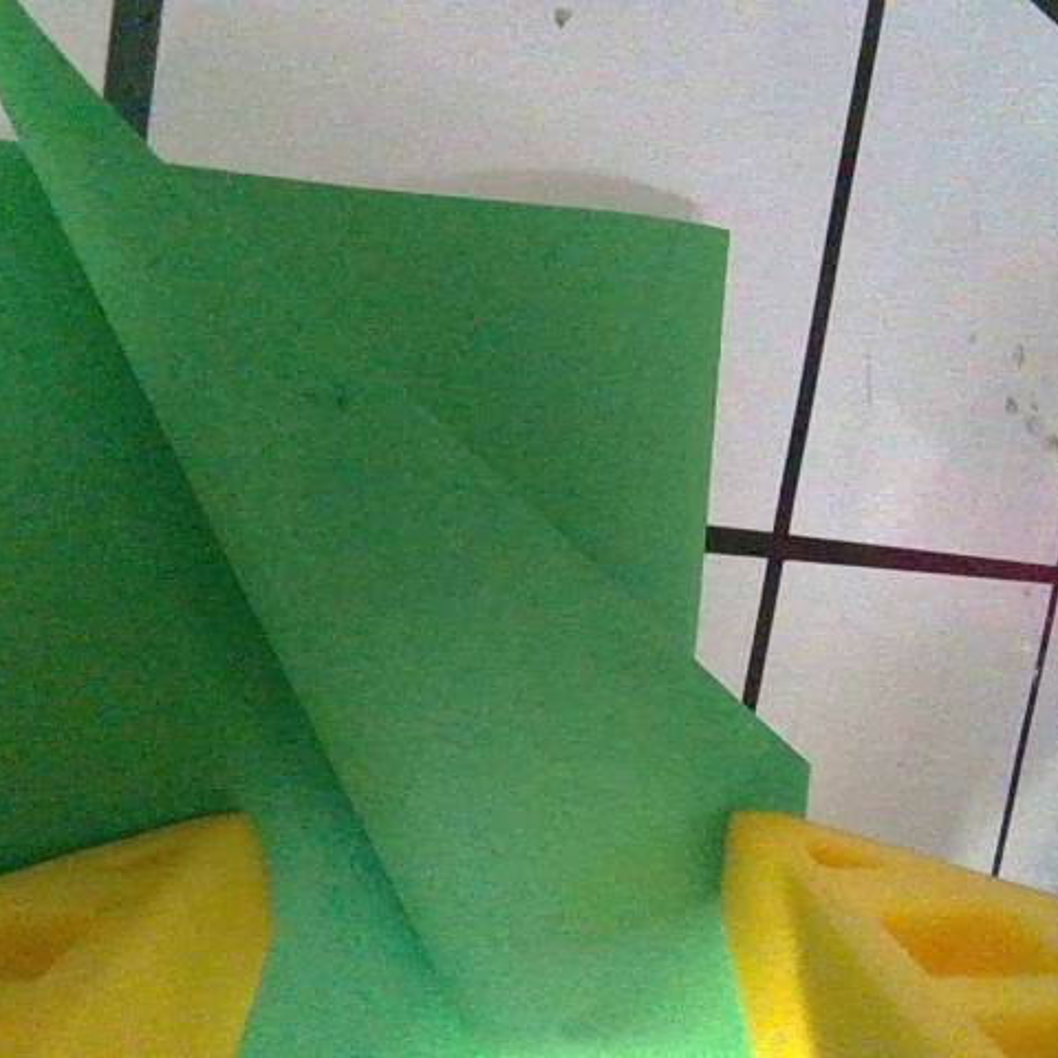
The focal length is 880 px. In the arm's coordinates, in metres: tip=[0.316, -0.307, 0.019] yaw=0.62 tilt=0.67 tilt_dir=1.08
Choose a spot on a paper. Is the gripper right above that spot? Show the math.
Paper: pixel (320, 552)
Going straight down, the gripper lands at: (483, 851)
Gap right in the image ~ -0.018 m
Gap up in the image ~ 0.035 m
Image right, in the arm's axes = (cos(yaw), sin(yaw)) = (cos(0.62), sin(0.62)) = (0.814, 0.581)
Image up, in the arm's axes = (-sin(yaw), cos(yaw)) = (-0.581, 0.814)
Move = gap right * image right + gap up * image up = -0.018 * (0.814, 0.581) + 0.035 * (-0.581, 0.814) = (-0.035, 0.018) m
Target = tip + move = (0.316, -0.307) + (-0.035, 0.018) = (0.281, -0.289) m
Length of the move = sqrt((-0.035)**2 + 0.018**2) = 0.039 m
Lined up (within 0.02 m)? 0.039 >= 0.02, so no
